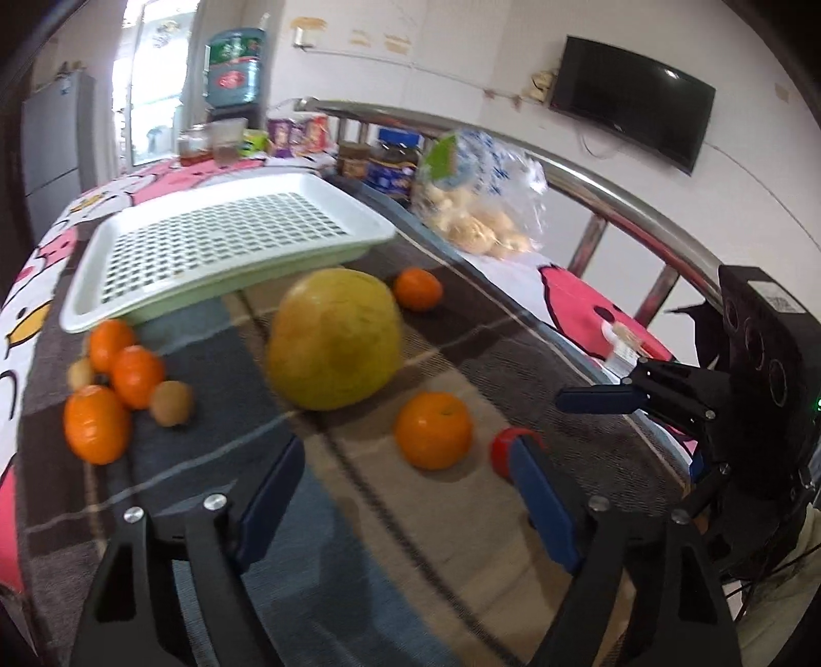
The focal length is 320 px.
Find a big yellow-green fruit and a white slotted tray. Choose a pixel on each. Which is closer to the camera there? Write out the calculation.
Big yellow-green fruit: pixel (334, 348), depth ≈ 14.0 cm
White slotted tray: pixel (175, 251), depth ≈ 24.9 cm
Comparison: 14.0 < 24.9
Answer: big yellow-green fruit
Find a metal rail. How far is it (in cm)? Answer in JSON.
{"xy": [625, 218], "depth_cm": 34.1}
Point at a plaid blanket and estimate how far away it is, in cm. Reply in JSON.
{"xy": [389, 564], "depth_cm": 12.2}
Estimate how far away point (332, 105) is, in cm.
78.4
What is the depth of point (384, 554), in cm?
12.5
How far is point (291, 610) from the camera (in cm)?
9.6
